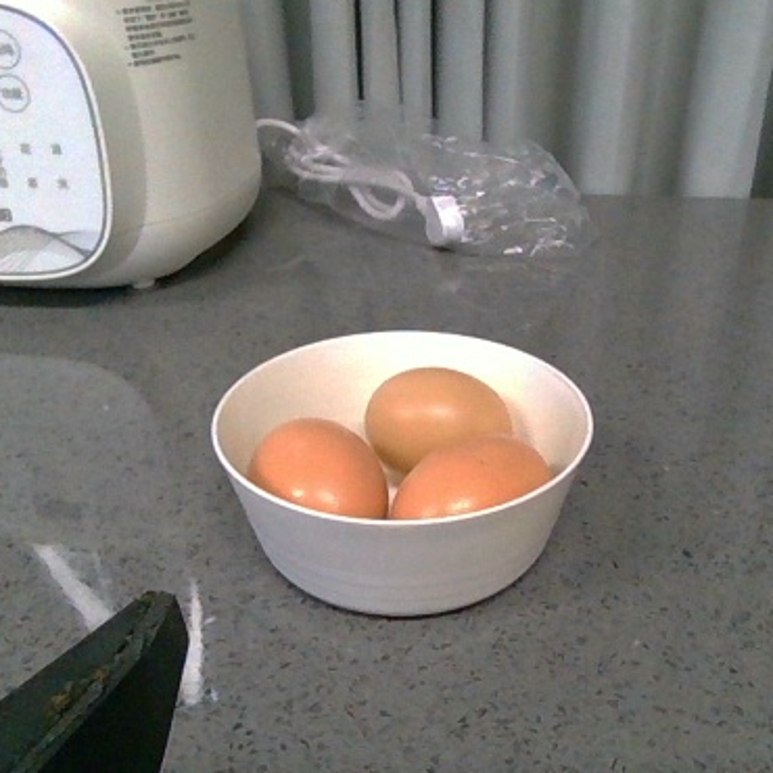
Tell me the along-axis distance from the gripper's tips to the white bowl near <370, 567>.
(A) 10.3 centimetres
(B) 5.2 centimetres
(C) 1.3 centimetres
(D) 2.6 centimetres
A
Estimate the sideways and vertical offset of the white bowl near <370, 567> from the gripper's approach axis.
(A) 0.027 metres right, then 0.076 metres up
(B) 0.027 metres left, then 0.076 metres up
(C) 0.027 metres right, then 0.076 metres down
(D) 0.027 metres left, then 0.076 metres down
D
